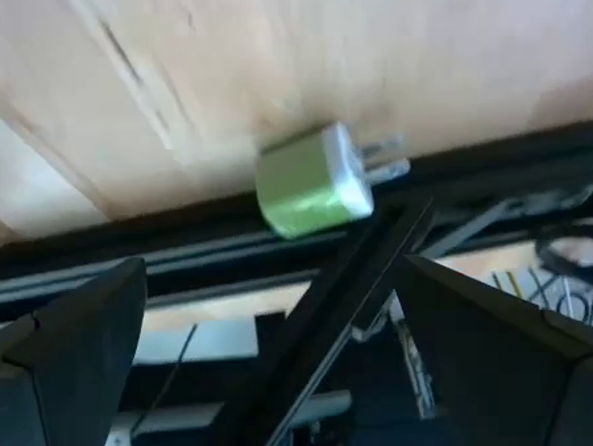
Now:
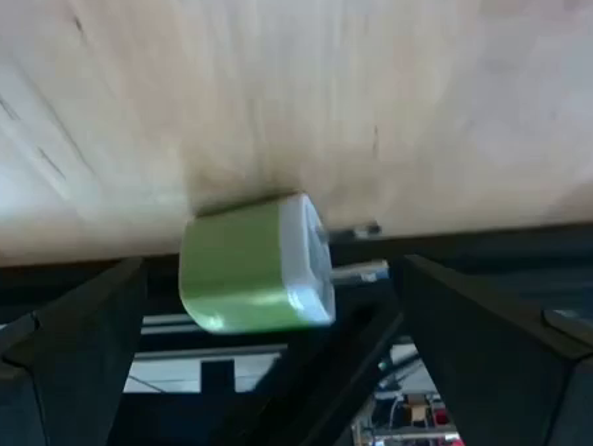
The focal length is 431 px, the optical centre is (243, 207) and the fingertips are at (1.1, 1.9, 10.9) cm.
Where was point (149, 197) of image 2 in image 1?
[228, 142]
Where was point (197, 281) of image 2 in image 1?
[270, 196]
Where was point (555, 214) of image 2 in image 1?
[537, 120]
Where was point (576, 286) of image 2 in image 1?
[562, 174]
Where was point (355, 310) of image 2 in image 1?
[388, 210]
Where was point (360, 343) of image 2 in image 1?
[391, 238]
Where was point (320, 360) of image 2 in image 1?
[363, 251]
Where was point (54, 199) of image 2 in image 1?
[162, 151]
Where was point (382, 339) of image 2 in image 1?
[410, 231]
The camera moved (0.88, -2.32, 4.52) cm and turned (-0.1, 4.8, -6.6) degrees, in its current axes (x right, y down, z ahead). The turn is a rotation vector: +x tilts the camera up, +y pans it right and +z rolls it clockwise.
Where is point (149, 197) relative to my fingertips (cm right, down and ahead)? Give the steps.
Match in image 1: (228, 142)
Lens distortion: small
Corrected for the turn = (228, 142) rotated by (0.1, -4.8, 6.6) degrees = (199, 137)
Disparity in y = 137 - 197 = -60 px
Pixels from centre = 137 - 207 = -70 px
Depth = (focal length · move down - pixels from centre · move ahead) / disparity = (431 · (-2.32) - (-70) · 4.52) / (-60) = (-999.92 - (-316.4)) / (-60) = -683.52 / (-60) = 11.4 cm
Right of the camera = (x - centre x) · depth / focal length = (149 - 243) · 11.4 / 431 = -2.5 cm
Down from the camera = (y - centre y) · depth / focal length = (197 - 207) · 11.4 / 431 = -0.3 cm
Offset = (right, down, depth) - fingertips = (-2.5, -0.3, 11.4) - (1.1, 1.9, 10.9) = (-3.6, -2.2, 0.5) cm
Between the fingers? no
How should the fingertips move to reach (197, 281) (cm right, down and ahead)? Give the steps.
Match in image 1: (270, 196)
Lens distortion: small
Corrected for the turn = (270, 196) rotated by (0.1, -4.8, 6.6) degrees = (235, 196)
Disparity in y = 196 - 281 = -85 px
Pixels from centre = 196 - 207 = -11 px
Depth = (focal length · move down - pixels from centre · move ahead) / disparity = (431 · (-2.32) - (-11) · 4.52) / (-85) = (-999.92 - (-49.72)) / (-85) = -950.2 / (-85) = 11.2 cm
Right of the camera = (x - centre x) · depth / focal length = (197 - 243) · 11.2 / 431 = -1.2 cm
Down from the camera = (y - centre y) · depth / focal length = (281 - 207) · 11.2 / 431 = 1.9 cm
Offset = (right, down, depth) - fingertips = (-1.2, 1.9, 11.2) - (1.1, 1.9, 10.9) = (-2.3, 0.0, 0.3) cm
Between the fingers? maybe
